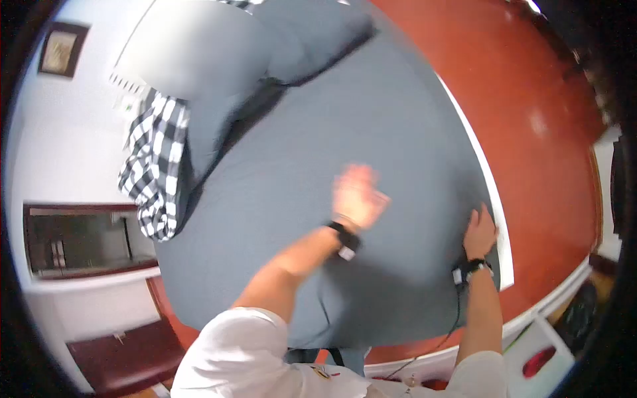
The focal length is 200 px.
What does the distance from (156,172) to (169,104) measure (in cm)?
24.5

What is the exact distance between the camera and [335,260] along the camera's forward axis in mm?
451

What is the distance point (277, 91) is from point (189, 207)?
1.927 feet

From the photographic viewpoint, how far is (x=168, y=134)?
0.525m

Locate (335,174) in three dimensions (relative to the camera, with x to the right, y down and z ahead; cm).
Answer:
(4.8, -3.5, 51.4)

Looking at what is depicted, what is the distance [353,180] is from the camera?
48.0 cm

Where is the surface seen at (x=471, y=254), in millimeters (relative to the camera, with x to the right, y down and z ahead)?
(370, 159, 365)

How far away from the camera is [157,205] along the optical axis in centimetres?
74.8

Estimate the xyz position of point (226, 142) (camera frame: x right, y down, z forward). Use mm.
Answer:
(-308, -157, 635)

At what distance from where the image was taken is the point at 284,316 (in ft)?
0.826

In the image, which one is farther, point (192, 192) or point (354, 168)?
point (192, 192)

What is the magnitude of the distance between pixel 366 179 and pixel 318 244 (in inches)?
7.73

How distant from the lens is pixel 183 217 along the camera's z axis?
74.7 centimetres

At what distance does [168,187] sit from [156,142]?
16.6cm

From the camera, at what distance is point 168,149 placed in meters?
0.534

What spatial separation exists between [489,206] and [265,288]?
59.6 centimetres

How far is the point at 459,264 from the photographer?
37.5 centimetres

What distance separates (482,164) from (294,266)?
58.2cm

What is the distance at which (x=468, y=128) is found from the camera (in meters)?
0.478
